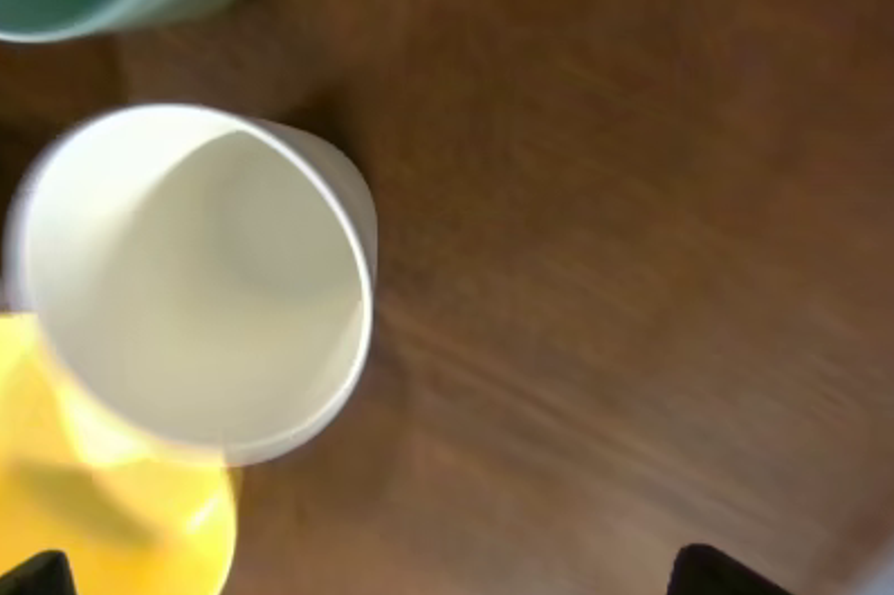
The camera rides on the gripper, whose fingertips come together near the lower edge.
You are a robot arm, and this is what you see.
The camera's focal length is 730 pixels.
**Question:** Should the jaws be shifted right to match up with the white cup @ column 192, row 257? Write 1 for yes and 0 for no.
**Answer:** 0

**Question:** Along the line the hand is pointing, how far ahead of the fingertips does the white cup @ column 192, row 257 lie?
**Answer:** About 0.144 metres

